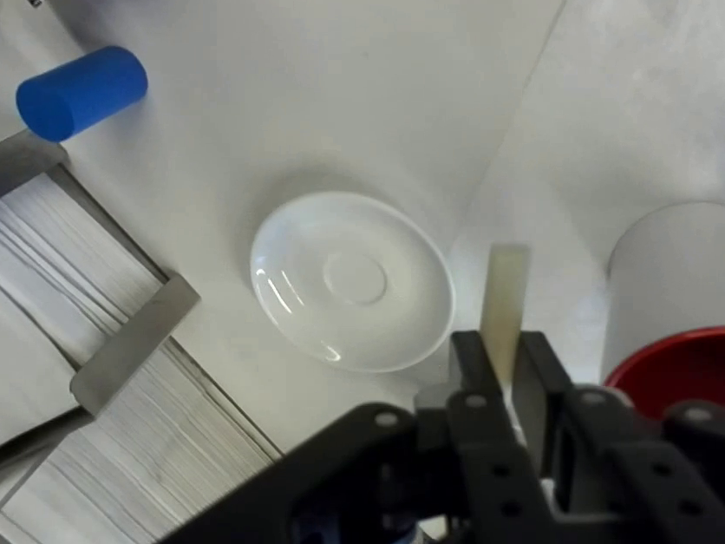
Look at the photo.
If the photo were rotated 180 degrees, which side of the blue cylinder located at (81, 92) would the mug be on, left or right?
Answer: Left
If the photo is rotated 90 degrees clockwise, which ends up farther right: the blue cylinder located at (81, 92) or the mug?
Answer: The blue cylinder
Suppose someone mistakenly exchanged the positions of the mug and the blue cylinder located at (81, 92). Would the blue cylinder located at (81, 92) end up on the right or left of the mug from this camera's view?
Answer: Right
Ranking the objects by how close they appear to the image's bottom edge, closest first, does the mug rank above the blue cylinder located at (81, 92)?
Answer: Yes
